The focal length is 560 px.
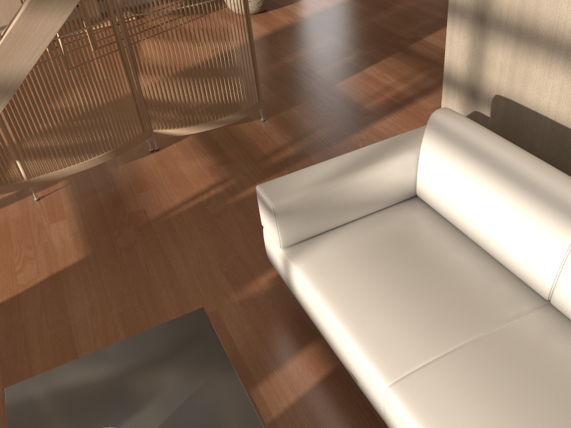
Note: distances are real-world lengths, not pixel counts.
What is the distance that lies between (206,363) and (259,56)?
3.35 metres

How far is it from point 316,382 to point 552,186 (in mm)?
1062

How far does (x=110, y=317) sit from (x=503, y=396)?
5.41ft

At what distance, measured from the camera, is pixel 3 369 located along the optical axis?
7.52 feet

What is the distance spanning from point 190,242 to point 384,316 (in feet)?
4.29

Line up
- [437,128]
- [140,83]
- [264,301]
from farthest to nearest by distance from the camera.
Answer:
[140,83] → [264,301] → [437,128]

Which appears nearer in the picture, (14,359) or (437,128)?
(437,128)

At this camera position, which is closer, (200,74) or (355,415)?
(355,415)

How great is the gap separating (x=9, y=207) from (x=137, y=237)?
3.02ft

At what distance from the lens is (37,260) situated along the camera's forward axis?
9.28 ft

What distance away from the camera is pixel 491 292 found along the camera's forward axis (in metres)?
1.82

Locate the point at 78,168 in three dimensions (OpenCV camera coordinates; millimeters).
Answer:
(-1214, -265, 3268)

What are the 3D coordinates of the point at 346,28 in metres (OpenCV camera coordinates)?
(0.54, -1.64, 4.95)

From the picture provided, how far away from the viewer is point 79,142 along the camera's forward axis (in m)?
3.21

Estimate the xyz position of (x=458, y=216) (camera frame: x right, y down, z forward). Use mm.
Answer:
(628, 8, 2052)

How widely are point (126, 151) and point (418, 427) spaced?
2.51 m

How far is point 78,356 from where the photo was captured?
2307 millimetres

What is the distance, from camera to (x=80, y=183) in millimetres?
3365

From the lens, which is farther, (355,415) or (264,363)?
(264,363)

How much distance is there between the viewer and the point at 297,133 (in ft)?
11.7

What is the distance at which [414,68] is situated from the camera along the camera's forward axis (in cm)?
415

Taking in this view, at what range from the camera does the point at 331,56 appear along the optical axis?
4488mm

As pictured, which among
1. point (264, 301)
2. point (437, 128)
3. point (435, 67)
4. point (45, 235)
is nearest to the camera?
point (437, 128)
